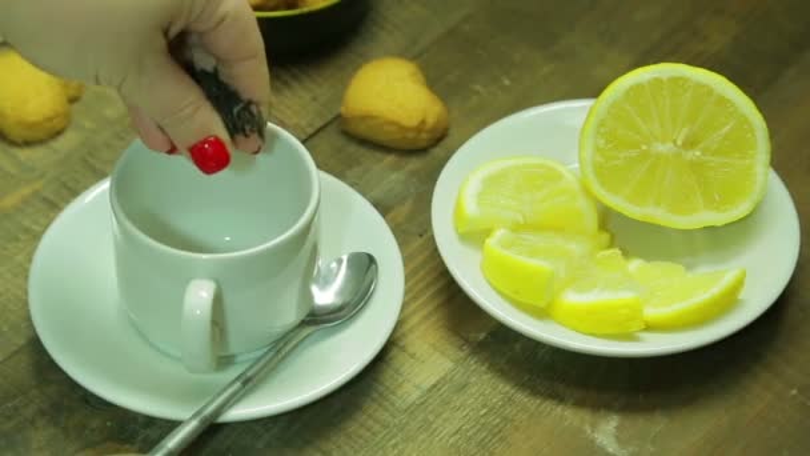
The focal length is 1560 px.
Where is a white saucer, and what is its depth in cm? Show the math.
Position in the image: (164, 379)
Endpoints: (33, 318), (399, 315)
Size in the image = √((399 − 33)² + (318 − 315)²) = 366 px
Physical size ≈ 13.3 cm
Distance = focal length × physical size ÷ size in the image = 1560 × 13.3 ÷ 366 = 56.7 cm
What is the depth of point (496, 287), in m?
0.595
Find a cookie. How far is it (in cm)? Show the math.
Position in the image: (393, 106)
Endpoints: (348, 86), (446, 130)
Size in the image = √((446 − 348)² + (130 − 86)²) = 107 px
Physical size ≈ 4.7 cm
Distance = focal length × physical size ÷ size in the image = 1560 × 4.7 ÷ 107 = 68.5 cm
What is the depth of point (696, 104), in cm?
62.9
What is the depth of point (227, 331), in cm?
55.3
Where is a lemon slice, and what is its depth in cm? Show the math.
Position in the image: (676, 147)
Endpoints: (582, 130), (769, 166)
Size in the image = √((769 − 582)² + (166 − 130)²) = 190 px
Physical size ≈ 7.6 cm
Distance = focal length × physical size ÷ size in the image = 1560 × 7.6 ÷ 190 = 62.4 cm
